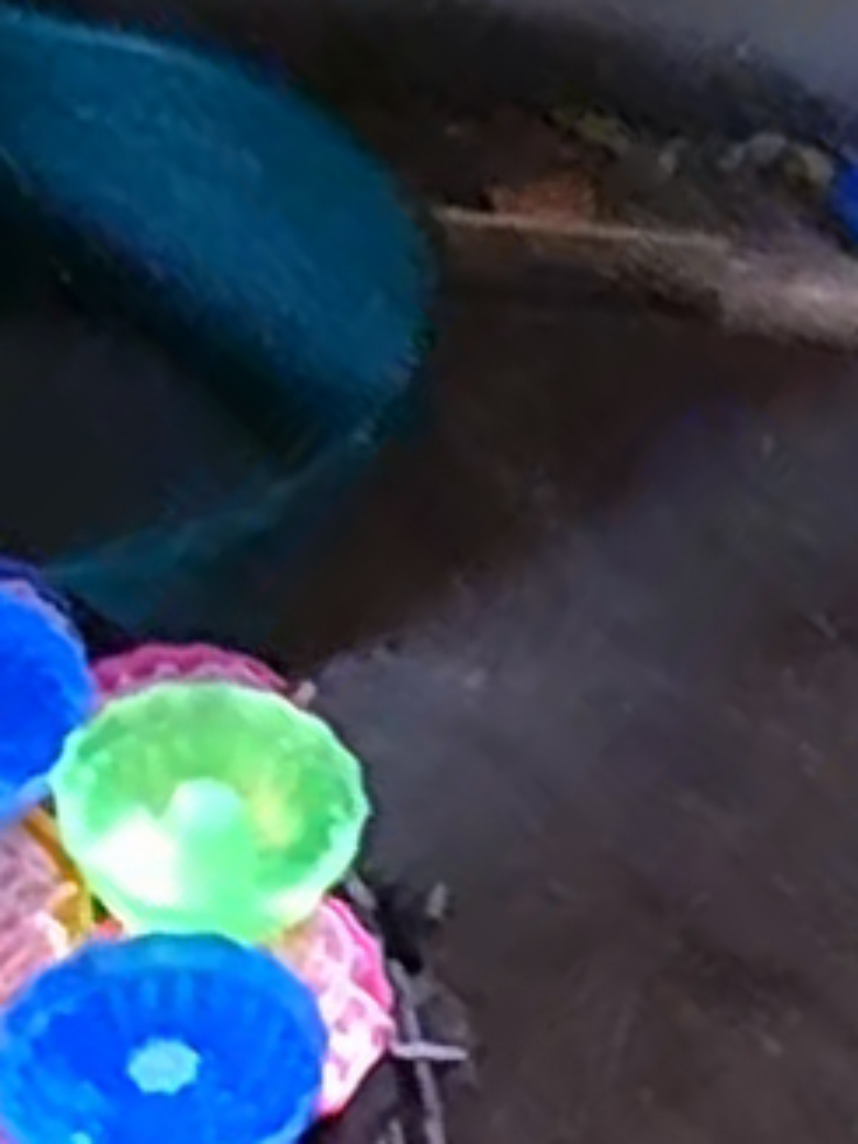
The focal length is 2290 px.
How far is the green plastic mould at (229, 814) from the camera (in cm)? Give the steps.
Endpoints: (51, 808), (371, 808)
Physical size ~ 6.6 cm
Apparent size = 371 - 51 = 320 px
Depth = focal length * physical size / apparent size = 2290 * 6.6 / 320 = 47.2 cm
